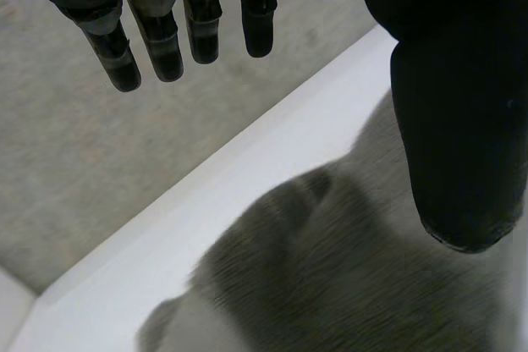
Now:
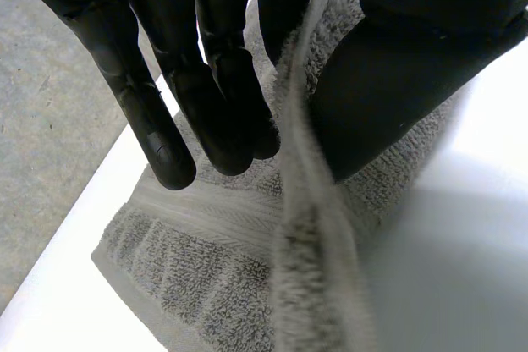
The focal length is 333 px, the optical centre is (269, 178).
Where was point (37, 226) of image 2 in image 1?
[110, 217]
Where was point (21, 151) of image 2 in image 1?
[121, 154]
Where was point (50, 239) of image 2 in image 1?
[115, 231]
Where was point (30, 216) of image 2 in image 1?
[108, 207]
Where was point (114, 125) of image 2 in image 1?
[199, 154]
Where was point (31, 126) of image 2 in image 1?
[136, 137]
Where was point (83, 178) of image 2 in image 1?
[158, 190]
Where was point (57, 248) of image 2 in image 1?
[114, 243]
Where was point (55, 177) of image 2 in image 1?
[137, 182]
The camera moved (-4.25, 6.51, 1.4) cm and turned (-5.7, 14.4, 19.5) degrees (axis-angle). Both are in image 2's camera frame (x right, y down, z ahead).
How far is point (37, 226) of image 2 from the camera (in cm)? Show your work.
In image 1: (110, 217)
Lens distortion: small
With the camera's turn undone = (110, 217) rotated by (5.7, -14.4, -19.5) degrees = (18, 262)
Parallax in y = 262 - 226 = 36 px
Pixels from centre = 262 - 178 = 84 px
Depth = (focal length · move down - pixels from centre · move ahead) / parallax = (333 · 6.51 - 84 · 1.4) / 36 = (2167.83 - 117.6) / 36 = 2050.23 / 36 = 57.0 cm
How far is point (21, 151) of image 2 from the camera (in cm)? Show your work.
In image 1: (121, 154)
Lens distortion: small
With the camera's turn undone = (121, 154) rotated by (5.7, -14.4, -19.5) degrees = (0, 190)
Parallax in y = 190 - 151 = 39 px
Pixels from centre = 190 - 178 = 12 px
Depth = (focal length · move down - pixels from centre · move ahead) / parallax = (333 · 6.51 - 12 · 1.4) / 39 = (2167.83 - 16.8) / 39 = 2151.03 / 39 = 55.2 cm
